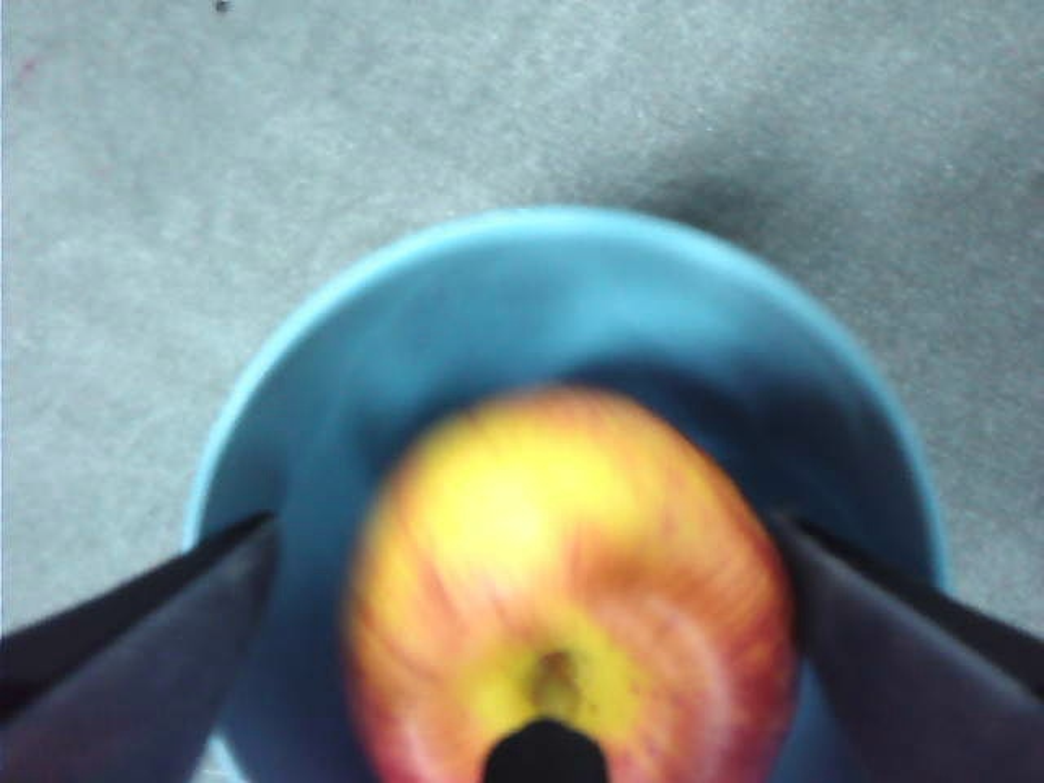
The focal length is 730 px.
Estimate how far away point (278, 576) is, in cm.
13.9
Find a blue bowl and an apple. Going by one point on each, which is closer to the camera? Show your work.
Blue bowl: at (480, 305), depth ≈ 14.2 cm
Apple: at (560, 563), depth ≈ 10.6 cm
Depths: 10.6 < 14.2
Closer to the camera: apple
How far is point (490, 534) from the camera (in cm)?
10.8
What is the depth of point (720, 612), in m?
0.107
